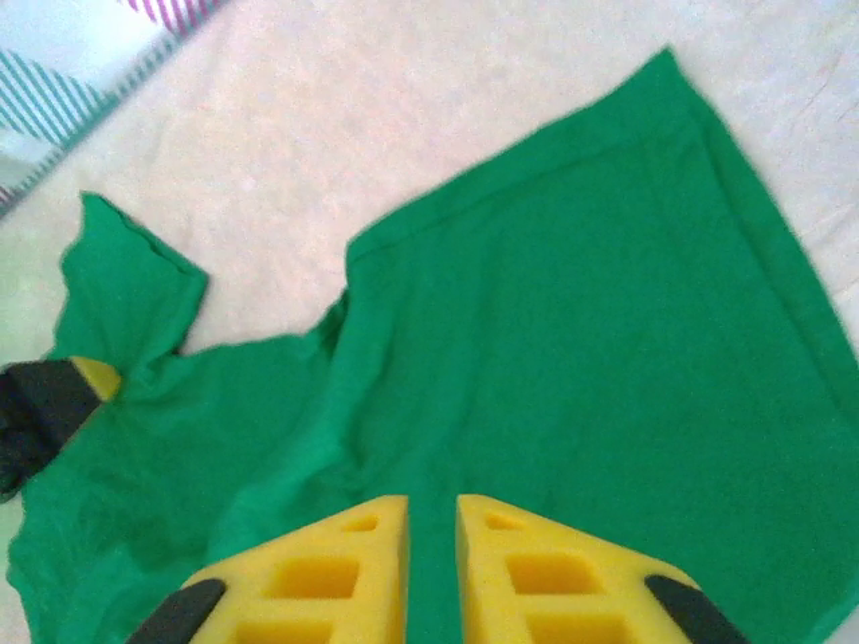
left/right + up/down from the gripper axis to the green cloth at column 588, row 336 Right: 6.2 cm / down: 2.2 cm.
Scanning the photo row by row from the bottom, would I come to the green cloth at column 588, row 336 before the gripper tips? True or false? False.
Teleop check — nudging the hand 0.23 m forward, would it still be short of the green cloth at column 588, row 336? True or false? False.
